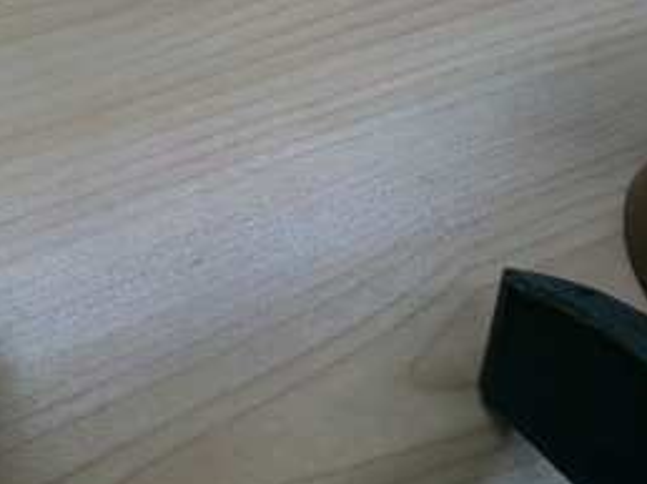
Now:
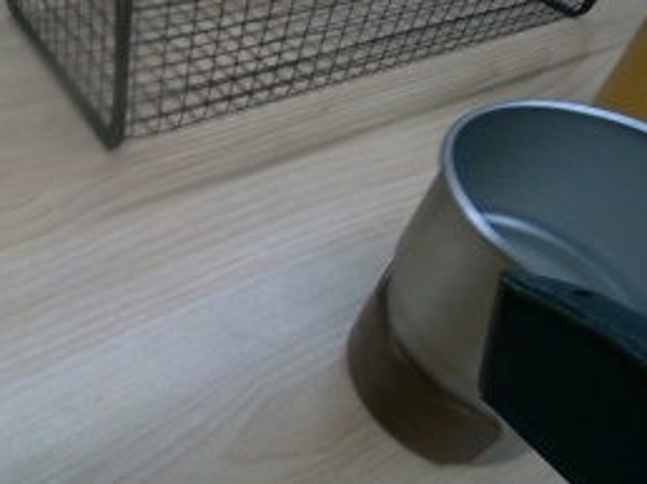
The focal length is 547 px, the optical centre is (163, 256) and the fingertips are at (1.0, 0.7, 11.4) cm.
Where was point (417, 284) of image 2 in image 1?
out of view
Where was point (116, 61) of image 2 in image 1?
out of view
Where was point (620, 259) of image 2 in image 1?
out of view
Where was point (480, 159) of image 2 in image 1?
out of view
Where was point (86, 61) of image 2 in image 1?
out of view
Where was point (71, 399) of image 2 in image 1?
[153, 259]
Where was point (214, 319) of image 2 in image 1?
[391, 152]
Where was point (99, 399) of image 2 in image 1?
[197, 263]
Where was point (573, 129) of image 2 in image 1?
out of view
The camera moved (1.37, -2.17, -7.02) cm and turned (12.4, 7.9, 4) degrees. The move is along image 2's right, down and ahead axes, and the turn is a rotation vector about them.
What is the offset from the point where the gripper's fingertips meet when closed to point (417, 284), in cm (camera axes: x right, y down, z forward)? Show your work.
Same point in image 1: out of view, so can't triangulate
Estimated depth ≈ 13.9 cm
Right of the camera = (x - centre x) × depth / focal length = (417 - 163) × 13.9 / 547 = 6.5 cm
Down from the camera = (y - centre y) × depth / focal length = (284 - 256) × 13.9 / 547 = 0.7 cm
From the fingertips = (right, down, depth) - fingertips = (6.5, 0.7, 13.9) - (1.0, 0.7, 11.4) = (5.5, 0.0, 2.5) cm
Between the fingers? no
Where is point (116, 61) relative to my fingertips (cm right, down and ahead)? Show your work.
Same point in image 1: out of view, so can't triangulate
Estimated depth ≈ 21.4 cm
Right of the camera = (x - centre x) × depth / focal length = (116 - 163) × 21.4 / 547 = -1.8 cm
Down from the camera = (y - centre y) × depth / focal length = (61 - 256) × 21.4 / 547 = -7.6 cm
From the fingertips = (right, down, depth) - fingertips = (-1.8, -7.6, 21.4) - (1.0, 0.7, 11.4) = (-2.8, -8.3, 10.0) cm
Between the fingers? no
